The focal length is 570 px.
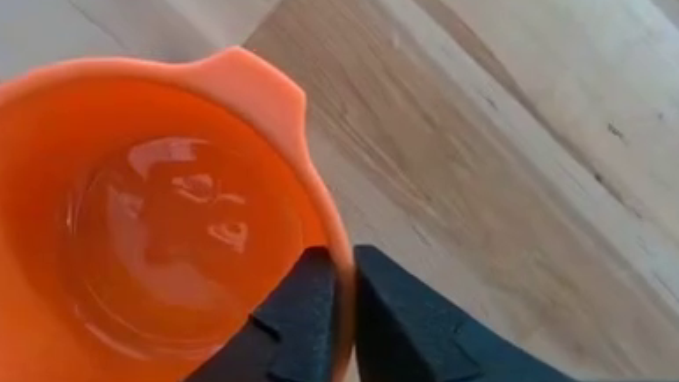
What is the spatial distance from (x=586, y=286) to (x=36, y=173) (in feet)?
0.51

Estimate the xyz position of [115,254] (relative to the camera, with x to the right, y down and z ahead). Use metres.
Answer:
(-0.059, 0.017, 0.145)

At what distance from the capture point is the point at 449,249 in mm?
170

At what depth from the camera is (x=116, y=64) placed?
0.09 m

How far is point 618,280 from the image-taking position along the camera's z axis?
0.18 metres

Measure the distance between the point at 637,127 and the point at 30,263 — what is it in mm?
169

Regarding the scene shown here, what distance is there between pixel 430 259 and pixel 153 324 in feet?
0.26

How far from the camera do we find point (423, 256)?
0.17 meters

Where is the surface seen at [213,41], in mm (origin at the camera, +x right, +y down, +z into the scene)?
(-33, -40, 148)

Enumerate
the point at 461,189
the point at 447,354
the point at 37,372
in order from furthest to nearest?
the point at 461,189
the point at 37,372
the point at 447,354

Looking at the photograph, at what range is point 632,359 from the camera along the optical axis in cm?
18.7

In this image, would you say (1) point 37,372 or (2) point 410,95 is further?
(2) point 410,95

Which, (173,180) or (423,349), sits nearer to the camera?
(423,349)

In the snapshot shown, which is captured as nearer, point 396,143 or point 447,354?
point 447,354

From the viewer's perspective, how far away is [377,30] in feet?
0.51

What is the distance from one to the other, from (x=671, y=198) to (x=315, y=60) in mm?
115

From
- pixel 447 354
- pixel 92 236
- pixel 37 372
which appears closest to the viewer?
pixel 447 354

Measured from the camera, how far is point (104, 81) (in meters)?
0.10

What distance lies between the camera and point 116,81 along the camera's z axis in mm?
99

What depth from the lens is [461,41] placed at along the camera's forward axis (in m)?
0.16

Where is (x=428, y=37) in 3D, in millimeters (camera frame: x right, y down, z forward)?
(24, -42, 158)

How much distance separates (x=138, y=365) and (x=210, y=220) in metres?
0.04

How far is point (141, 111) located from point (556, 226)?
0.12m
